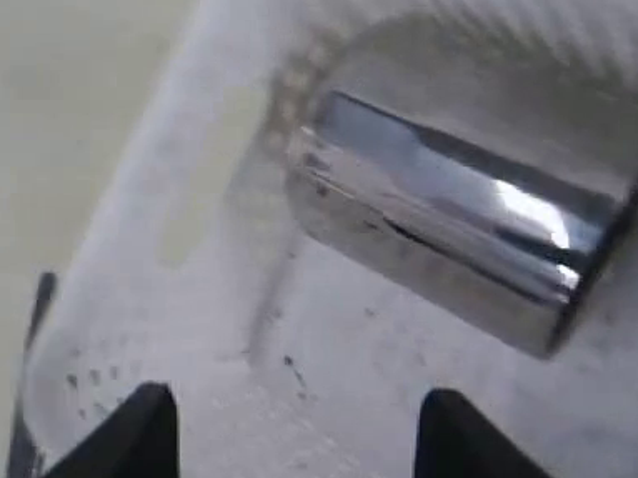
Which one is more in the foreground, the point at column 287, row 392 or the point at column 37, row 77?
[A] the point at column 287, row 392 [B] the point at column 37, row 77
[A]
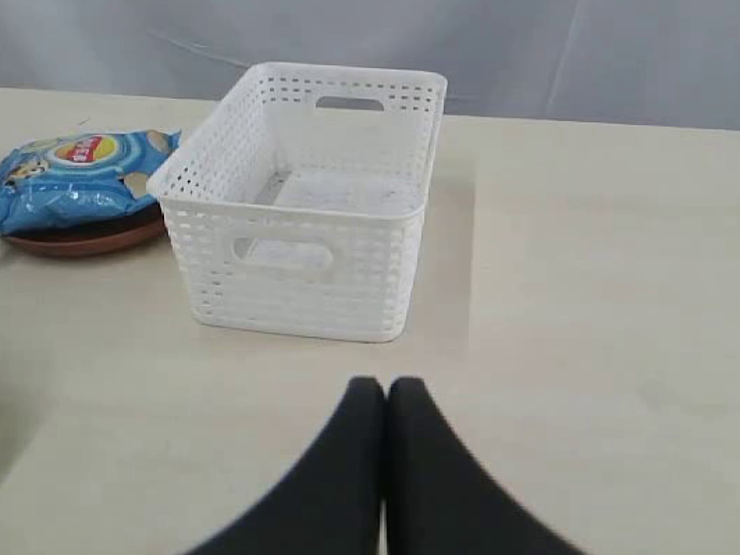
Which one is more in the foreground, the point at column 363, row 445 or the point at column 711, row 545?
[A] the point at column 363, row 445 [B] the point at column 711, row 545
[A]
